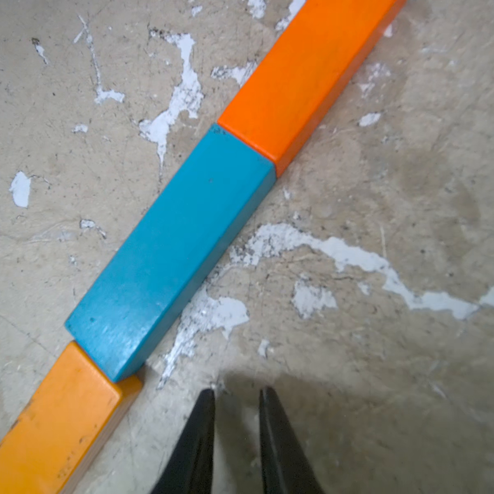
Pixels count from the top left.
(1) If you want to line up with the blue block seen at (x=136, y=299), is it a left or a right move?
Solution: left
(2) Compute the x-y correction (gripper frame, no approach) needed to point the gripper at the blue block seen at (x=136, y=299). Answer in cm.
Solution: left: 3.5 centimetres and up: 2.9 centimetres
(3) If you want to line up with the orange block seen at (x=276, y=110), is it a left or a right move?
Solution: right
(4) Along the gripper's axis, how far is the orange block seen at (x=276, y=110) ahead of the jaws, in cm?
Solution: 4.9 centimetres
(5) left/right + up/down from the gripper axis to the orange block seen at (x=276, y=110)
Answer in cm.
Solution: right: 1.4 centimetres and up: 8.4 centimetres
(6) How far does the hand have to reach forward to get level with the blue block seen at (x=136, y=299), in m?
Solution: 0.017 metres
